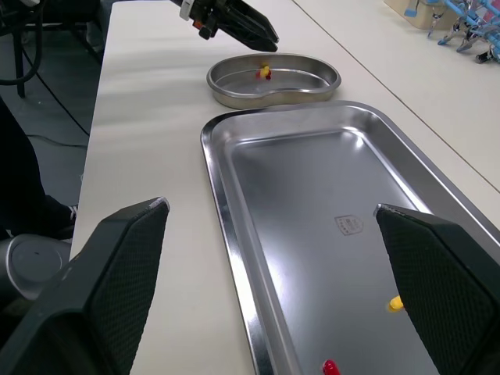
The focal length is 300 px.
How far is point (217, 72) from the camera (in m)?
0.43
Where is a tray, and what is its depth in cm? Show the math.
Position in the image: (301, 78)
Endpoints: (210, 85), (336, 72)
Span in pixels = √((336 − 210)² + (85 − 72)²) = 127 px
Real span ≈ 17.6 cm
Distance from the camera = focal length × real span ÷ span in pixels = 300 × 17.6 ÷ 127 = 41.6 cm
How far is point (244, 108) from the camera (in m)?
0.39
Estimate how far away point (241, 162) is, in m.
0.32
